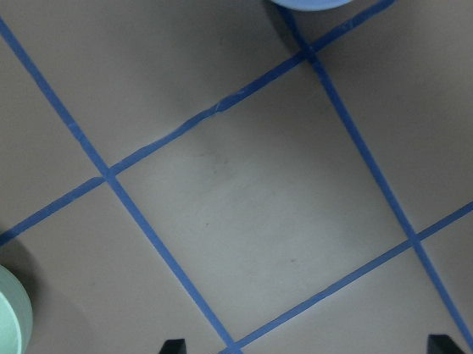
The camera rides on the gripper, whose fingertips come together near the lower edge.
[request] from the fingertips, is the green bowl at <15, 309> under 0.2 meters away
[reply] no
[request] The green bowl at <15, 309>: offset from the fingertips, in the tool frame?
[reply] left by 0.244 meters, down by 0.057 meters and forward by 0.182 meters
